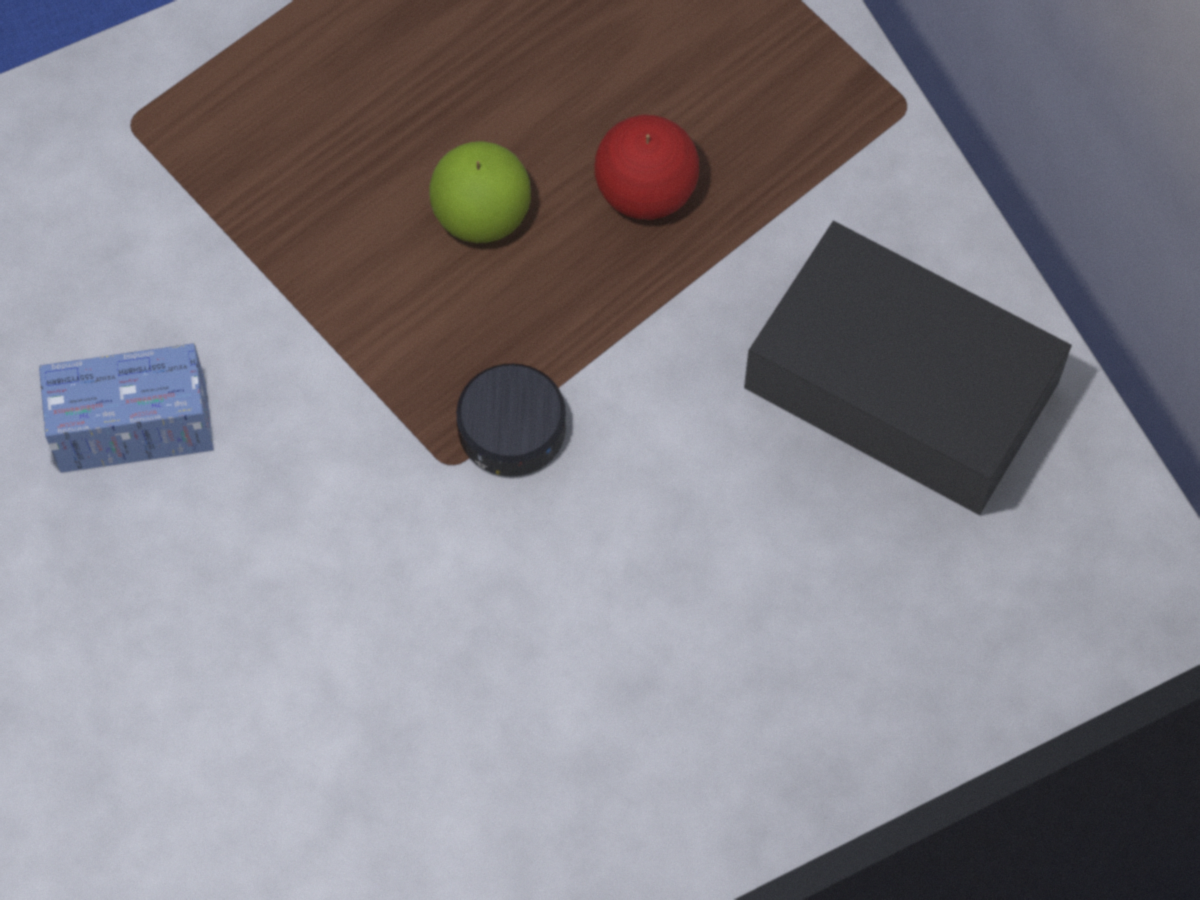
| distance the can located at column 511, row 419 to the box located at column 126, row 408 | 0.29 meters |
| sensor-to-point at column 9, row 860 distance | 2.06 meters |
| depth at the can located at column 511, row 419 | 2.17 meters |
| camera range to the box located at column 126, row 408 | 2.13 meters |
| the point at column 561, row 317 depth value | 2.24 meters |
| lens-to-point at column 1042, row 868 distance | 2.08 meters |
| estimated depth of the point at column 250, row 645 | 2.13 meters |
